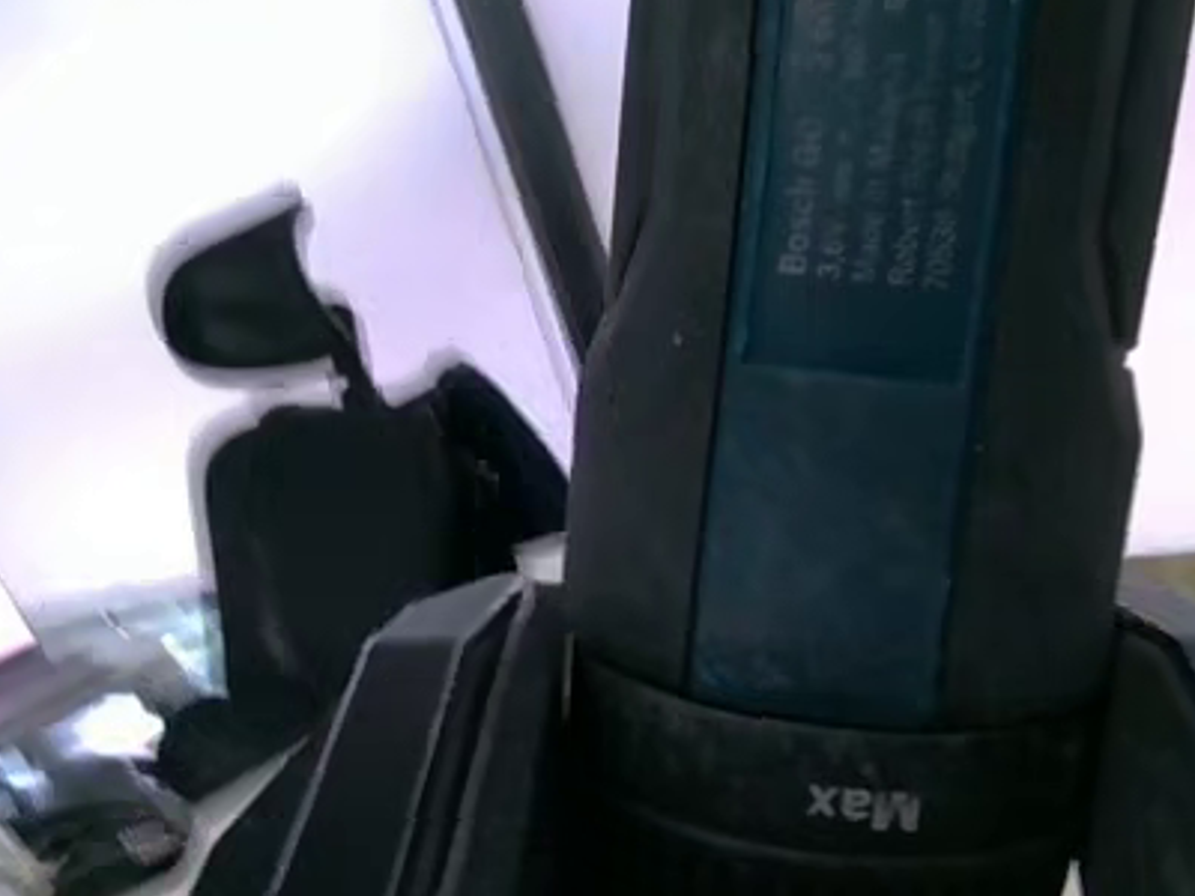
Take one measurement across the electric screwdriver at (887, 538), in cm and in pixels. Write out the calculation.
Real span ≈ 3.6 cm
Edge pixels: (573, 500), (1115, 566)
Span in the image = √((1115 − 573)² + (566 − 500)²) = 546 px
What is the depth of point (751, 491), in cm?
7.2
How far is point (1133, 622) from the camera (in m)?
0.082
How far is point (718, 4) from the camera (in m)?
0.069
